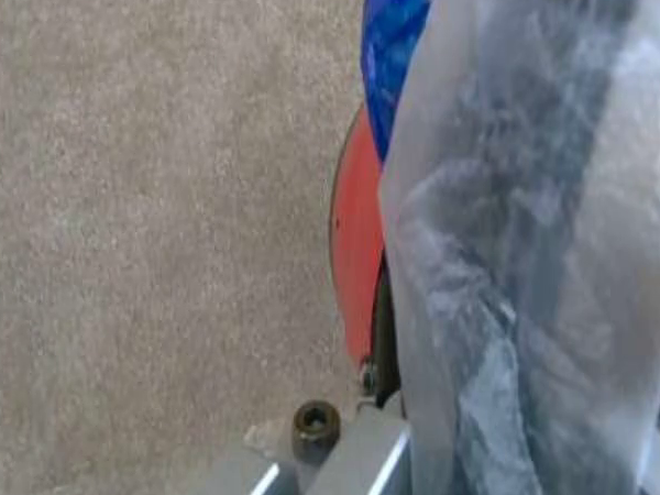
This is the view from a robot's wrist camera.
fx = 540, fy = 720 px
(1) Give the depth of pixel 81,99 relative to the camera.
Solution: 40.5 cm
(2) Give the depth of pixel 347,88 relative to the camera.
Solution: 43.1 cm
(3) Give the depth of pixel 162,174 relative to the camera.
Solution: 40.0 cm
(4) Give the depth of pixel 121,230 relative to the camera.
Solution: 39.5 cm
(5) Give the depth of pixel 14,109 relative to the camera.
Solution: 40.0 cm
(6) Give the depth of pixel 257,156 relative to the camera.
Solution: 41.0 cm
